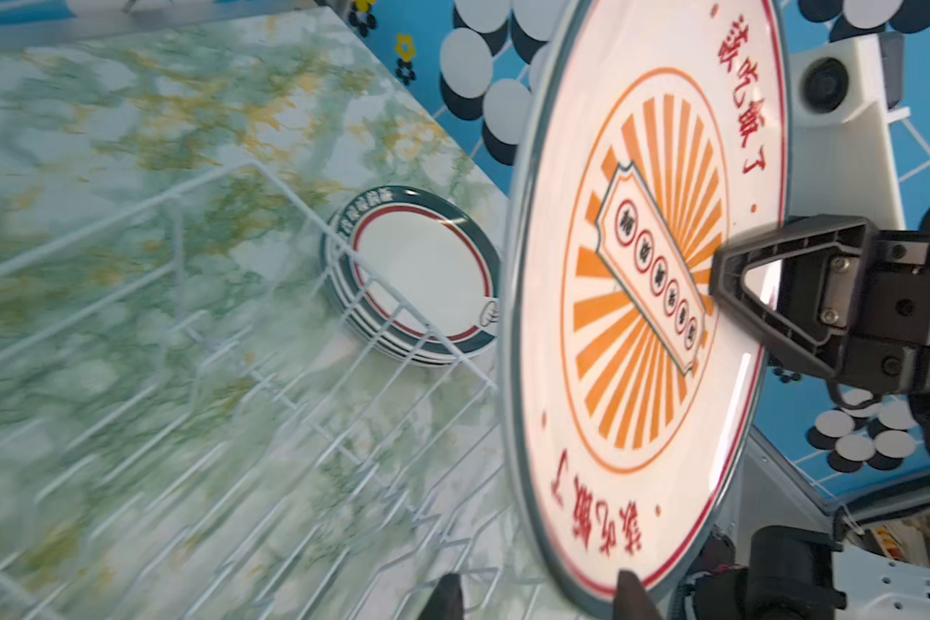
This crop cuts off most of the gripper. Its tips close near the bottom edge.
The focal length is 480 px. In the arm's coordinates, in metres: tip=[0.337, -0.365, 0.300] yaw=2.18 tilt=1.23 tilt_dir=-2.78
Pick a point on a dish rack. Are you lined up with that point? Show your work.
Dish rack: pixel (190, 491)
Where the gripper would land if lowered straight down: (532, 597)
Offset right in the image ≈ -0.063 m
Offset up in the image ≈ 0.094 m
Image right, in the arm's axes = (cos(yaw), sin(yaw)) = (cos(2.18), sin(2.18)) = (-0.572, 0.820)
Image up, in the arm's axes = (-sin(yaw), cos(yaw)) = (-0.820, -0.572)
Move = offset right × image right + offset up × image up = -0.063 × (-0.572, 0.820) + 0.094 × (-0.820, -0.572) = (-0.041, -0.105) m
Goal = tip + move = (0.337, -0.365) + (-0.041, -0.105) = (0.296, -0.470) m
Length of the move = √((-0.041)² + (-0.105)²) = 0.113 m
Lined up (within 0.02 m)? 0.113 ≥ 0.02, so no
